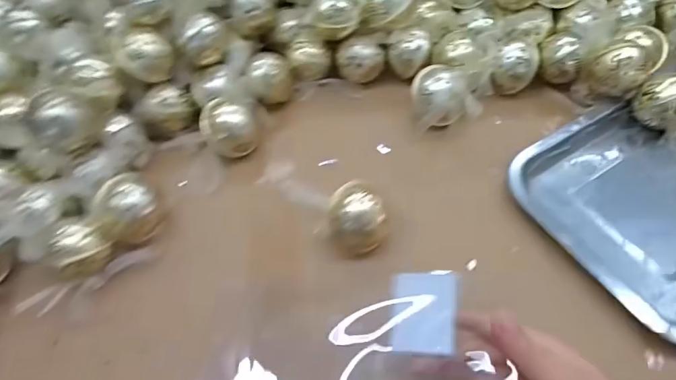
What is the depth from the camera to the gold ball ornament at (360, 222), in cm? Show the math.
Edge pixels: (356, 179), (356, 256)
Physical span parallel to the image plane ≈ 6.6 cm
Span in the image = 256 − 179 = 77 px
Focal length ≈ 450 px
Distance = focal length × physical span ÷ span in the image = 450 × 6.6 ÷ 77 = 38.6 cm
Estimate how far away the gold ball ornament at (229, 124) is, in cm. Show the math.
Edge pixels: (198, 127), (259, 127)
Physical span parallel to the image plane ≈ 6.2 cm
Span in the image = 259 − 198 = 61 px
Distance = focal length × physical span ÷ span in the image = 450 × 6.2 ÷ 61 = 45.7 cm
